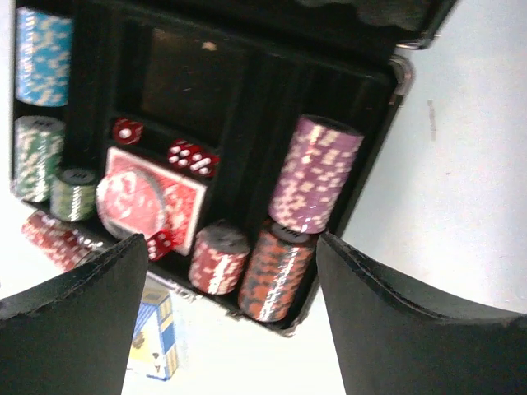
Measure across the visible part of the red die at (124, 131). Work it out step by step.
Actual span ~ 2.2 cm
Opposite edges: (113, 128), (140, 136)
Span in pixels = sqrt((140 - 113)**2 + (136 - 128)**2) = 28 px
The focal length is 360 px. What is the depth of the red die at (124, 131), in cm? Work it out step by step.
Distance from the camera = focal length * actual span / span in pixels = 360 * 2.2 / 28 = 28.3 cm
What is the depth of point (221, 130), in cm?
26.3
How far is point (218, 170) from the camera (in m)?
0.261
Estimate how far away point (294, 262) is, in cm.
23.9
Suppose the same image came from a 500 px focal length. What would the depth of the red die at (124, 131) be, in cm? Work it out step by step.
Distance from the camera = focal length * actual span / span in pixels = 500 * 2.2 / 28 = 39.3 cm
